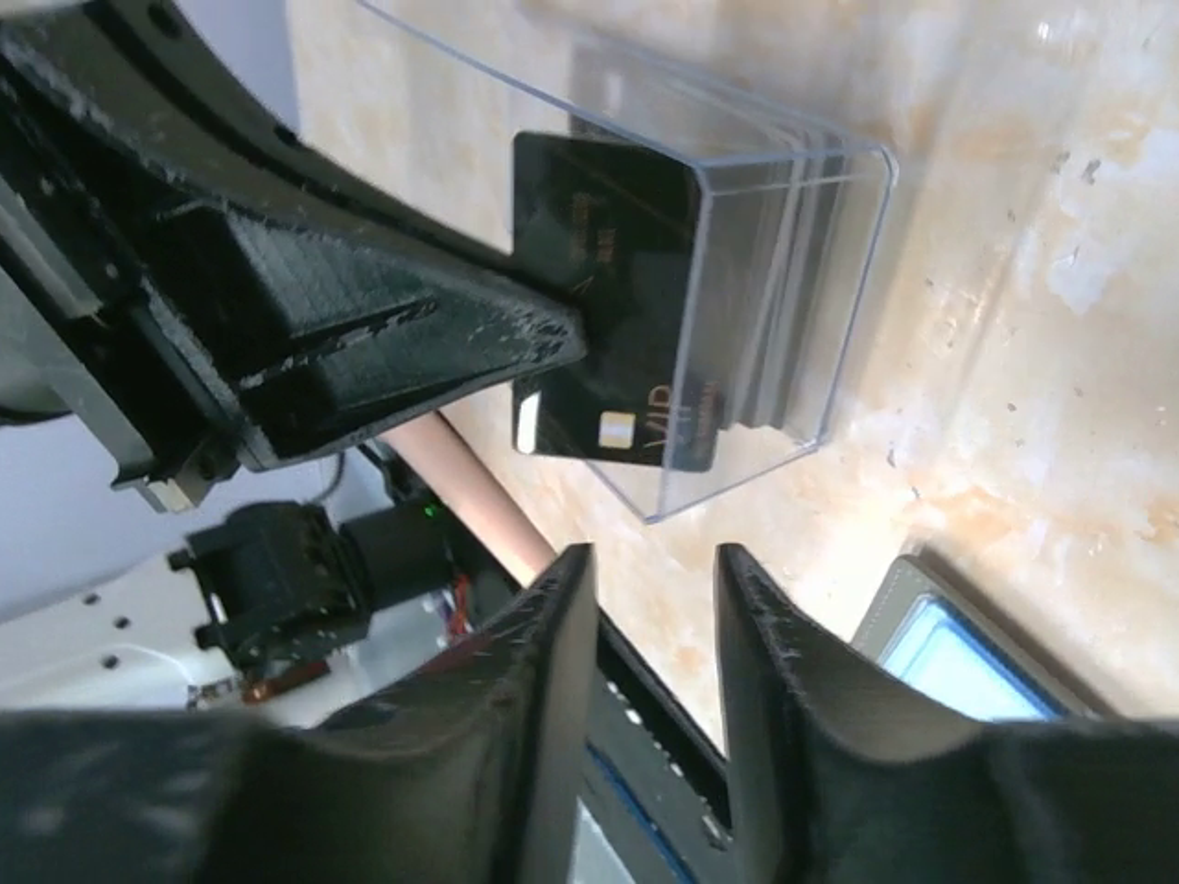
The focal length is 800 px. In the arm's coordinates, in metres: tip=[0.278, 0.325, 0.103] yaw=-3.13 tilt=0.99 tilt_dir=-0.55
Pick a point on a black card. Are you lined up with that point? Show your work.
Black card: pixel (603, 192)
Going straight down, the gripper lands at: (949, 439)
Error right in the picture ≈ -0.052 m
Error up in the picture ≈ 0.060 m
Picture right, in the arm's axes = (cos(yaw), sin(yaw)) = (cos(-3.13), sin(-3.13)) = (-1.000, -0.012)
Picture up, in the arm's axes = (-sin(yaw), cos(yaw)) = (0.012, -1.000)
Move = error right × picture right + error up × picture up = -0.052 × (-1.000, -0.012) + 0.060 × (0.012, -1.000) = (0.053, -0.059) m
Target = tip + move = (0.278, 0.325) + (0.053, -0.059) = (0.331, 0.266) m
Length of the move = √(0.053² + (-0.059)²) = 0.079 m
Lined up (within 0.02 m)? 0.079 ≥ 0.02, so no
